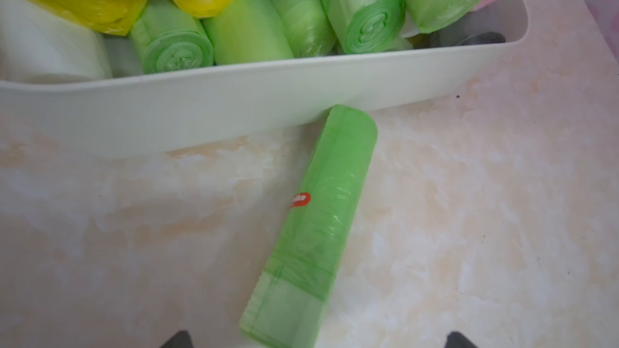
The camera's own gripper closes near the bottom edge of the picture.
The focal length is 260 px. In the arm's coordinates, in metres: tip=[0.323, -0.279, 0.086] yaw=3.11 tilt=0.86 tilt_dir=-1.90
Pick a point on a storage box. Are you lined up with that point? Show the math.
Storage box: at (195, 104)
Where the gripper would land if lowered straight down: (293, 332)
Offset right in the picture ≈ -0.056 m
Offset up in the picture ≈ 0.099 m
Picture right, in the arm's axes = (cos(yaw), sin(yaw)) = (cos(3.11), sin(3.11)) = (-1.000, 0.032)
Picture up, in the arm's axes = (-sin(yaw), cos(yaw)) = (-0.032, -1.000)
Move = offset right · picture right + offset up · picture up = -0.056 · (-1.000, 0.032) + 0.099 · (-0.032, -1.000) = (0.053, -0.101) m
Goal = tip + move = (0.323, -0.279) + (0.053, -0.101) = (0.376, -0.380) m
Length of the move = √(0.053² + (-0.101)²) = 0.114 m
Lined up (within 0.02 m)? 0.114 ≥ 0.02, so no
